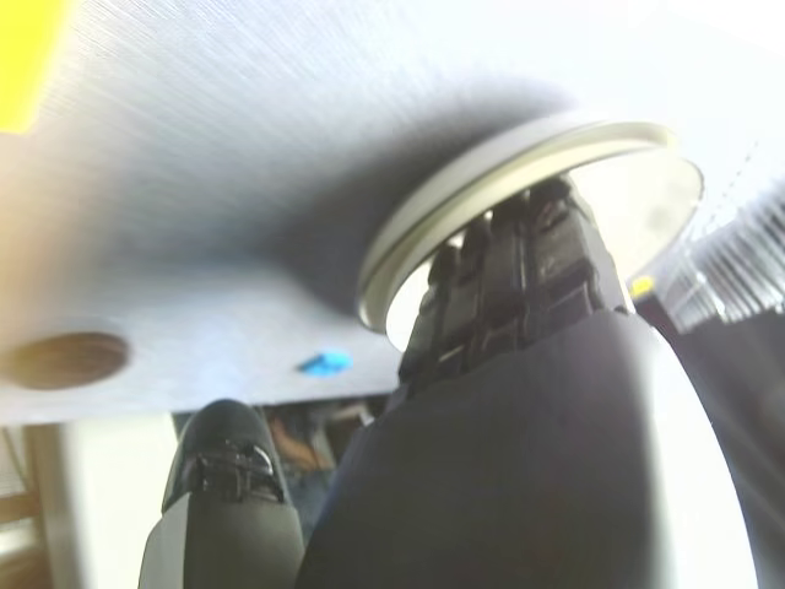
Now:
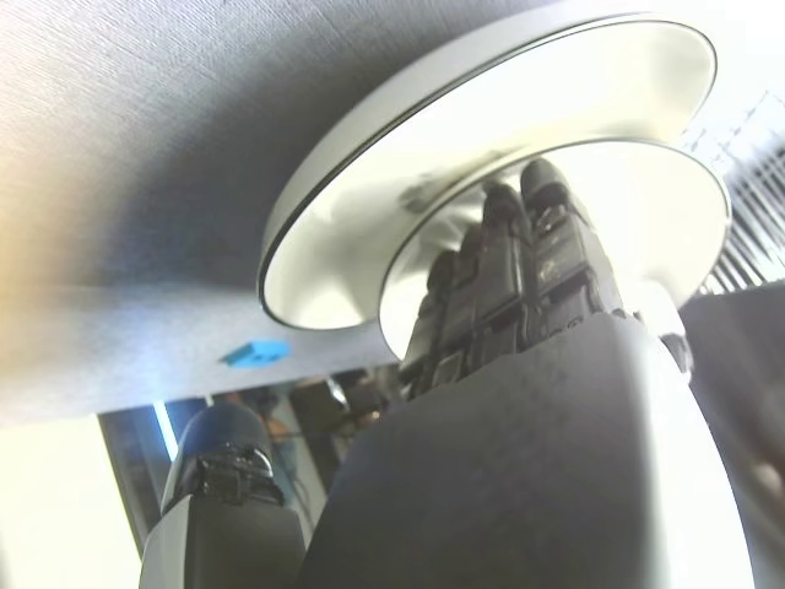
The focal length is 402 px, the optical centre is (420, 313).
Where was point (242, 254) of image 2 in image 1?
[336, 278]
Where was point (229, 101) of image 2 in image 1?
[356, 179]
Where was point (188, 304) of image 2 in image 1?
[290, 316]
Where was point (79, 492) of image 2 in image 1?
[155, 491]
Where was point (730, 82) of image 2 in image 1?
[721, 138]
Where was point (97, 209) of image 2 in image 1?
[262, 245]
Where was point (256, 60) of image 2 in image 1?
[376, 156]
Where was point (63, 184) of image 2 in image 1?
[250, 229]
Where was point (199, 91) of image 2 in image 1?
[341, 174]
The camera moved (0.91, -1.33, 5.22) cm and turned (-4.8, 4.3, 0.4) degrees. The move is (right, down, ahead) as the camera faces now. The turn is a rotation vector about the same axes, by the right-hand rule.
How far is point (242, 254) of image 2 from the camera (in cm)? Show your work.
Match in image 1: (336, 278)
Lens distortion: small
Without the rotation = (336, 278) rotated by (4.8, -4.3, -0.4) degrees = (302, 243)
Shift in x = 302 - 242 = 60 px
Pixels from centre = 302 - 420 = -118 px
Depth = (focal length * move right - pixels from centre * move ahead) / shift = (402 * 0.91 - (-118) * 5.22) / 60 = (365.82 - (-615.96)) / 60 = 981.78 / 60 = 16.4 cm
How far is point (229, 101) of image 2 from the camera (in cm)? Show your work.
Match in image 1: (356, 179)
Lens distortion: small
Without the rotation = (356, 179) rotated by (4.8, -4.3, -0.4) degrees = (321, 139)
Shift in x = 321 - 229 = 92 px
Pixels from centre = 321 - 420 = -99 px
Depth = (focal length * move right - pixels from centre * move ahead) / shift = (402 * 0.91 - (-99) * 5.22) / 92 = (365.82 - (-516.78)) / 92 = 882.6 / 92 = 9.6 cm
